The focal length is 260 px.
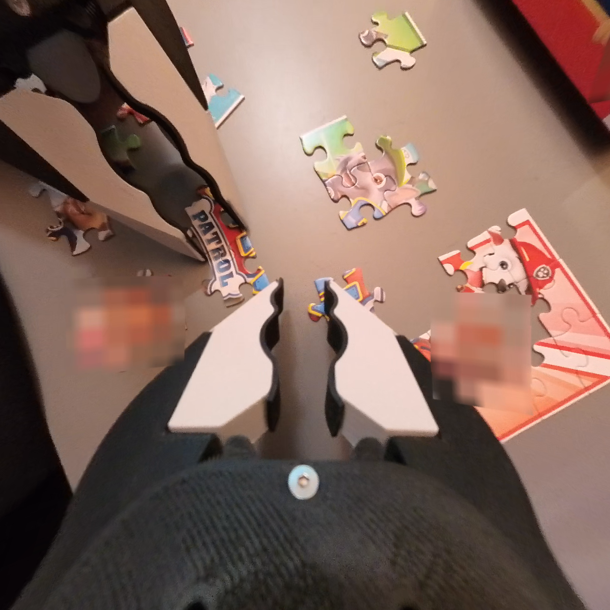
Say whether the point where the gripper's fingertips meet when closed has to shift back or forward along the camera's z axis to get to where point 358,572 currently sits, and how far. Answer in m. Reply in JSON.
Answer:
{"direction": "back", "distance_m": 0.113}

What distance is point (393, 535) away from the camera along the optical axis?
0.043 m

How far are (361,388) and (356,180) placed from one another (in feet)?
0.502

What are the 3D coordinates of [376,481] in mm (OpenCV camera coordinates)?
(14, 34, 50)

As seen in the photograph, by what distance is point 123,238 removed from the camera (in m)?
0.180

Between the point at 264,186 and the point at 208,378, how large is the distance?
148mm

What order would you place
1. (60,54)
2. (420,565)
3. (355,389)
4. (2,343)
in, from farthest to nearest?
(2,343) > (60,54) > (355,389) > (420,565)

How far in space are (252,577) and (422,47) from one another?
0.946ft

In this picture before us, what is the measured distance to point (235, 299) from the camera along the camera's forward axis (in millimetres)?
172

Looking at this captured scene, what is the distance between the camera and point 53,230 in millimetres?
182

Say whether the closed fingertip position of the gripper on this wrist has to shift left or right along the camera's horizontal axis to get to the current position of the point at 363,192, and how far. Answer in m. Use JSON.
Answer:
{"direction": "right", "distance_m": 0.040}

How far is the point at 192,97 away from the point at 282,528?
0.558 ft

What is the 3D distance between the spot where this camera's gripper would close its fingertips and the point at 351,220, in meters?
0.058

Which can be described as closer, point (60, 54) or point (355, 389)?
point (355, 389)

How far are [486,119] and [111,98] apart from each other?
9.38 inches

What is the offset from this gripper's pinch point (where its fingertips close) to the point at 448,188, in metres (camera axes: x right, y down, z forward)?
(0.098, -0.065, 0.022)

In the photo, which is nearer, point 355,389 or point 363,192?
point 355,389

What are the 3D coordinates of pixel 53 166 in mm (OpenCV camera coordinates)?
(-111, -61, 112)

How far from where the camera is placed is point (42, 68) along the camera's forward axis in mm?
112

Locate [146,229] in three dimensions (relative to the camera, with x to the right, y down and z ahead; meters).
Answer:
(-0.088, -0.042, 0.143)

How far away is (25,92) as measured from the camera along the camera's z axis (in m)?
0.101

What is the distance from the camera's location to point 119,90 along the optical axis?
0.114 metres

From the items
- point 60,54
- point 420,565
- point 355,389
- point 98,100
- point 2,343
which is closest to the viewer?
point 420,565

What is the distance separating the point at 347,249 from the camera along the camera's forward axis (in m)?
0.174

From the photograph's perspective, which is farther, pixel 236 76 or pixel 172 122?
pixel 236 76

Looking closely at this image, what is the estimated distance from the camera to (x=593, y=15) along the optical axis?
14.6cm

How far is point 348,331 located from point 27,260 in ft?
0.764
